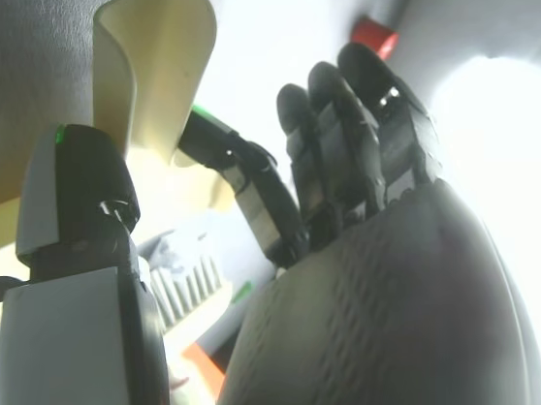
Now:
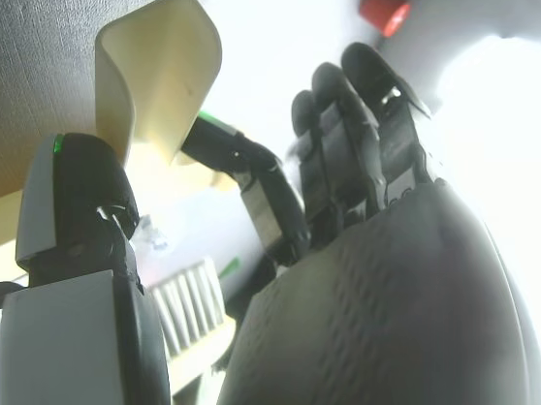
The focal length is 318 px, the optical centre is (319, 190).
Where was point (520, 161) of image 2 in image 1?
[519, 172]
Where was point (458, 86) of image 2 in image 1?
[451, 104]
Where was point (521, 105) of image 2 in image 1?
[514, 119]
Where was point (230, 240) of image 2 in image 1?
[240, 265]
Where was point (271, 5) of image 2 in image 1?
[266, 51]
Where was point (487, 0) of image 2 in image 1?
[471, 23]
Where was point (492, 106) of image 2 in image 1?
[486, 121]
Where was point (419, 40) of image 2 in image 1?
[410, 63]
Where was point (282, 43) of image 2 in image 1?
[278, 82]
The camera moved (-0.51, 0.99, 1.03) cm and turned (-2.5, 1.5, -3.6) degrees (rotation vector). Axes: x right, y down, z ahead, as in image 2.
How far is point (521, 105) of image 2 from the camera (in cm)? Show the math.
Match in image 1: (514, 119)
Lens distortion: small
Without the rotation = (514, 119) rotated by (2.5, -1.5, 3.6) degrees = (509, 118)
Parallax in y = 118 − 105 = 13 px
Pixels from centre = 118 − 190 = -72 px
Depth = (focal length × move down − pixels from centre × move ahead) / parallax = (318 × 0.99 − (-72) × 1.03) / 13 = (314.82 − (-74.16)) / 13 = 388.98 / 13 = 29.9 cm
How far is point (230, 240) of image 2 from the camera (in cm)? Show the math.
Match in image 1: (240, 265)
Lens distortion: small
Without the rotation = (240, 265) rotated by (2.5, -1.5, 3.6) degrees = (228, 246)
Parallax in y = 246 − 240 = 6 px, too small to triangulate
Depth by eye ≈ 47.7 cm
